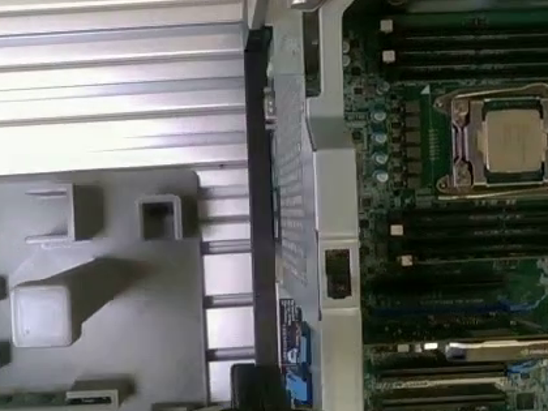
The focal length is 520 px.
Quick one: depth of the ram at pixel (x=16, y=397)? Tell me briefly. Roughly 344 millimeters.
I want to know how far the plate at pixel (x=138, y=334) is from the camera. Answer in a sentence. The depth is 358 millimeters.
does the camera sit more than 200 millimeters from pixel (x=465, y=198) yep
How far from the plate at pixel (x=138, y=334) is the ram at pixel (x=16, y=397)? Answer in a sentence. I get 99 millimeters.
Camera distance of pixel (x=112, y=242)? Tell me briefly. Roughly 356 millimeters from the viewpoint.
Could you estimate how far pixel (x=449, y=73) is from the camera? Tell me briefly. Somewhere near 372 millimeters.
